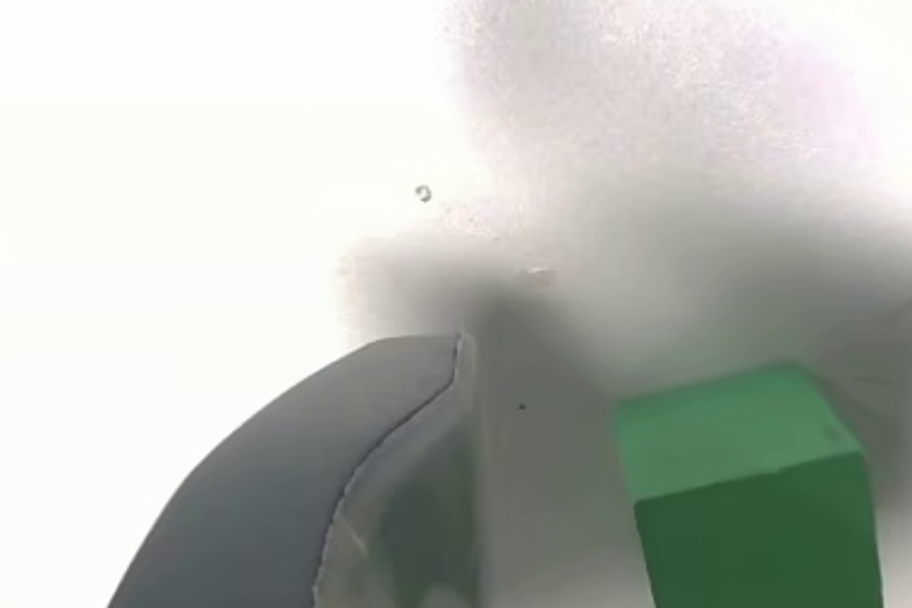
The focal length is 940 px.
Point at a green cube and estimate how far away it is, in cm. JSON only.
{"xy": [745, 475], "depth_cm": 15.7}
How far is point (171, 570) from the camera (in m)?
0.083
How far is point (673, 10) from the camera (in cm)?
16.3
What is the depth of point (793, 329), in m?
0.188
